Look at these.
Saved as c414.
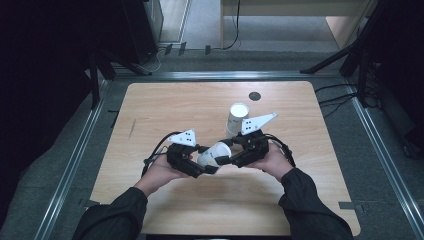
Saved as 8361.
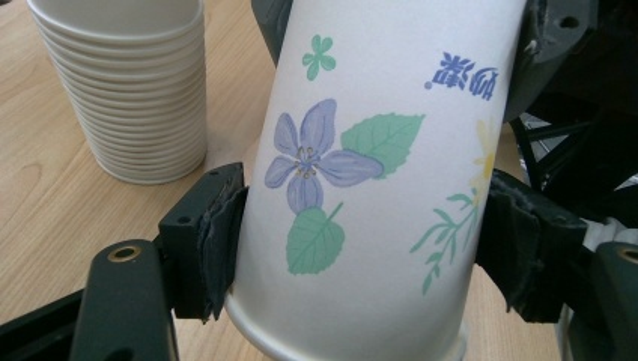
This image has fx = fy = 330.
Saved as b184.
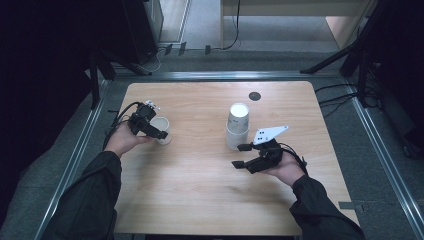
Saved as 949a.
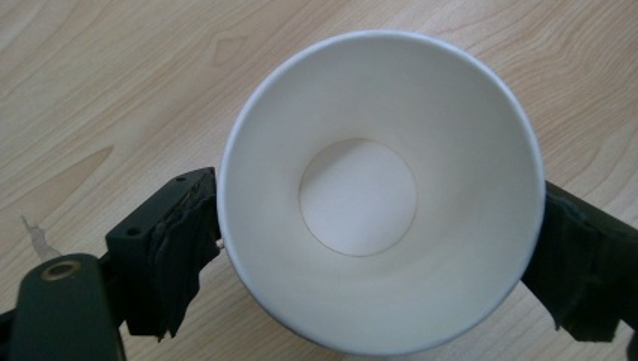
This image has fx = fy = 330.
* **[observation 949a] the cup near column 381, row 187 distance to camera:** 15.0cm
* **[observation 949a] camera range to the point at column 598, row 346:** 14.2cm
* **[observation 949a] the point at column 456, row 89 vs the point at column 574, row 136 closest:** the point at column 456, row 89
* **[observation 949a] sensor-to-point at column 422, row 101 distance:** 8.6cm
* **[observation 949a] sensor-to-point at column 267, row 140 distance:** 8.3cm
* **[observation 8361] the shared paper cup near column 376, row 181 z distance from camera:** 6.4cm
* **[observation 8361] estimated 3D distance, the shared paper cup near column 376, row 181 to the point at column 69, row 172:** 21.7cm
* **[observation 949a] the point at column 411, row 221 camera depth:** 14.3cm
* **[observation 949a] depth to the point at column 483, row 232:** 8.0cm
